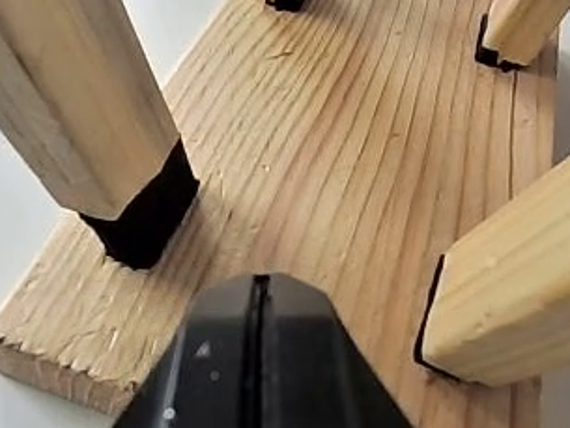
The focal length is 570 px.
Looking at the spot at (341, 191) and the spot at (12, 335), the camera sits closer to the spot at (12, 335).
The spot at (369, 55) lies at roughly 22.1 cm from the camera.
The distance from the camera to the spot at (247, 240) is 14.6 cm.
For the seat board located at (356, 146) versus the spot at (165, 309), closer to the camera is the spot at (165, 309).
